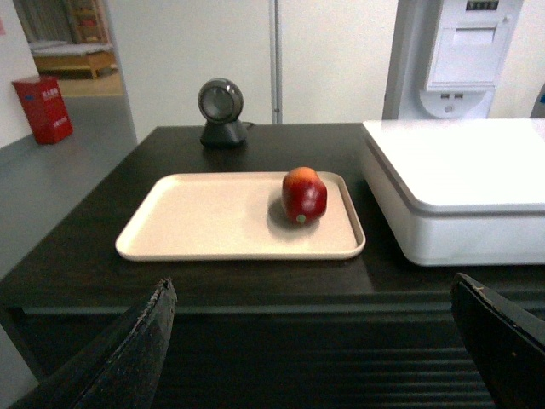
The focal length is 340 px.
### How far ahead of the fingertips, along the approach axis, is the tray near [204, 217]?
about 33.5 cm

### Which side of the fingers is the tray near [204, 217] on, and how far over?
11.4 cm left

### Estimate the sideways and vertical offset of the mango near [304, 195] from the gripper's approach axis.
2.2 cm right and 12.9 cm down

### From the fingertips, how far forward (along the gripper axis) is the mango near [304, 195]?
about 30.2 cm

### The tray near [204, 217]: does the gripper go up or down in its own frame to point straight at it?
down

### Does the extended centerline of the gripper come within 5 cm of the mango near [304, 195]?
no

